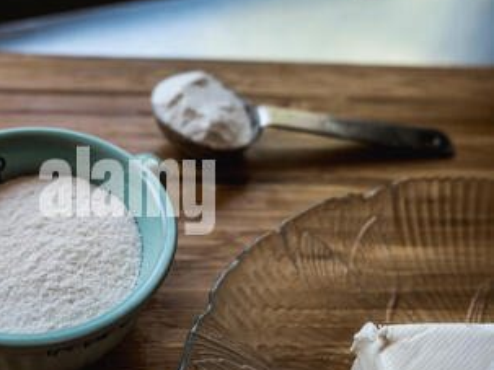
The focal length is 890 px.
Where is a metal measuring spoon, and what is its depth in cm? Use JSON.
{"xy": [321, 126], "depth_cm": 32.5}
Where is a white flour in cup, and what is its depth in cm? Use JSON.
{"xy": [33, 259], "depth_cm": 24.8}
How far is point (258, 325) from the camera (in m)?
0.263
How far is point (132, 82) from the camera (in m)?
0.352
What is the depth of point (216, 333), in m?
0.252
